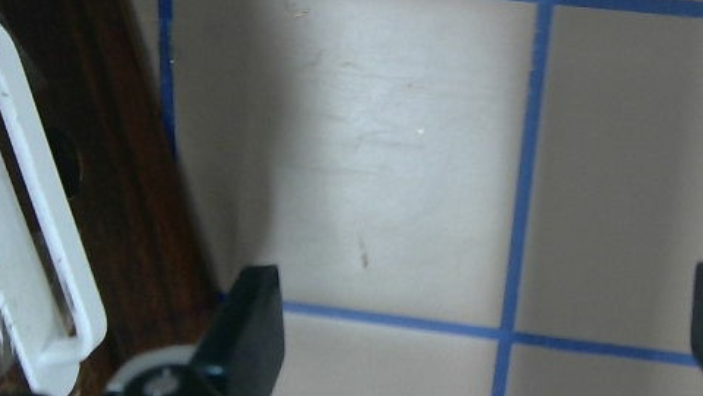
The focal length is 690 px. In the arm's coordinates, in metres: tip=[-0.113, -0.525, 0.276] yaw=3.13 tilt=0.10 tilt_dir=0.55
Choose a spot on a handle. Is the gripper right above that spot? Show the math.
Handle: at (51, 354)
Going straight down, the gripper lands at: (501, 64)
Offset right in the image ≈ -0.201 m
Offset up in the image ≈ -0.103 m
Image right, in the arm's axes = (cos(yaw), sin(yaw)) = (cos(3.13), sin(3.13)) = (-1.000, 0.012)
Image up, in the arm's axes = (-sin(yaw), cos(yaw)) = (-0.012, -1.000)
Move = offset right × image right + offset up × image up = -0.201 × (-1.000, 0.012) + (-0.103) × (-0.012, -1.000) = (0.202, 0.101) m
New position = tip + move = (-0.113, -0.525) + (0.202, 0.101) = (0.089, -0.424) m
Length of the move = √(0.202² + 0.101²) = 0.226 m
Lined up (within 0.02 m)? 0.226 ≥ 0.02, so no
